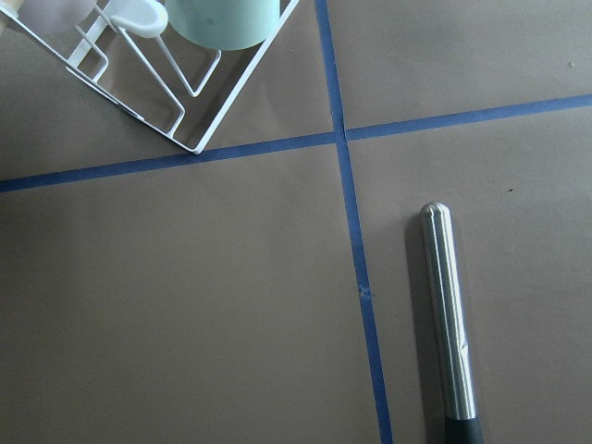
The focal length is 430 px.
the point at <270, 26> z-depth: 27.6 cm
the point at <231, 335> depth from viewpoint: 36.0 cm
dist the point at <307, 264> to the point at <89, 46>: 26.0 cm
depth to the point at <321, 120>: 36.5 cm
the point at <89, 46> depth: 36.3 cm
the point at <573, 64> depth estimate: 36.7 cm
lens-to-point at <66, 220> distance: 36.2 cm
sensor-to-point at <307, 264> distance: 36.2 cm
